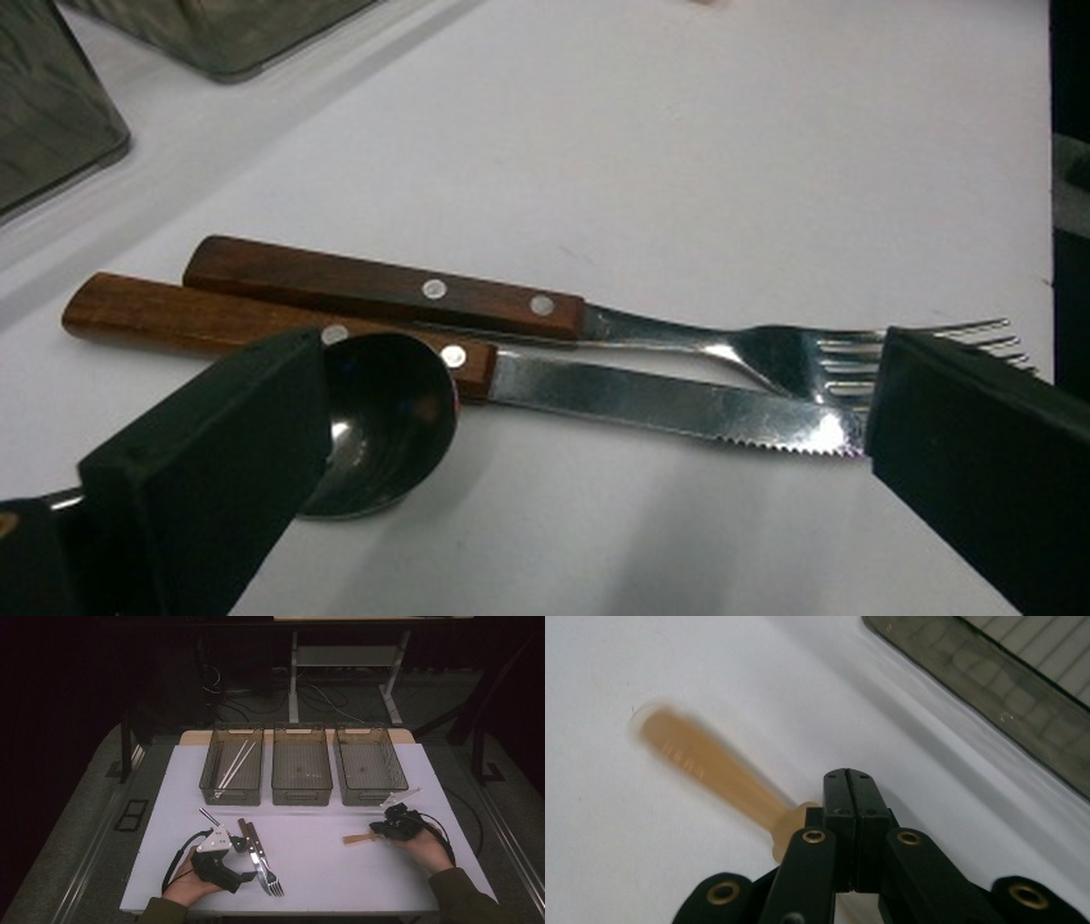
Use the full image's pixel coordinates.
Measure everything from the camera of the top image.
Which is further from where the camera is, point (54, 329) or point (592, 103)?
point (592, 103)

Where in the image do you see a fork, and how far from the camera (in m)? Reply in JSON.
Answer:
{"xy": [618, 319], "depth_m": 0.143}

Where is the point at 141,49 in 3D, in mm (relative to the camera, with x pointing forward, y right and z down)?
(198, -143, -92)

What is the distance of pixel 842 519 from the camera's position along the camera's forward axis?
12.3 cm

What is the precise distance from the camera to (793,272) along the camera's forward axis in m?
0.165

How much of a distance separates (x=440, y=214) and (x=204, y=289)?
2.54 inches

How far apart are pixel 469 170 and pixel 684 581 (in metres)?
0.130

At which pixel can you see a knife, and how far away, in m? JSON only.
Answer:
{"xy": [514, 378], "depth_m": 0.129}

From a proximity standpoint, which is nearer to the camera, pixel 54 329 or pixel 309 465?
pixel 309 465

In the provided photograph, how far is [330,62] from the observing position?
204mm

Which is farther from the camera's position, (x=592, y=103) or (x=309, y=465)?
(x=592, y=103)

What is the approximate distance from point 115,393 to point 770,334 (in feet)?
0.518

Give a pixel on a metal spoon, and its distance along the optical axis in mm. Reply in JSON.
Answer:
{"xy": [378, 425], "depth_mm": 115}

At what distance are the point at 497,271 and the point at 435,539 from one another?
7.2cm

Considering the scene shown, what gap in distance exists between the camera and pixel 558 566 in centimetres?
11.2

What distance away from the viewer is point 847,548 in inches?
4.71

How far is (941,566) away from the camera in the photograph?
12.0 centimetres

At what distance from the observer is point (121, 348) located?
0.130 m

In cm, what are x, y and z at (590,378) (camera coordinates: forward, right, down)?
(13.2, 1.1, 1.7)

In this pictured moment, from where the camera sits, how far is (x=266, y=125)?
181mm
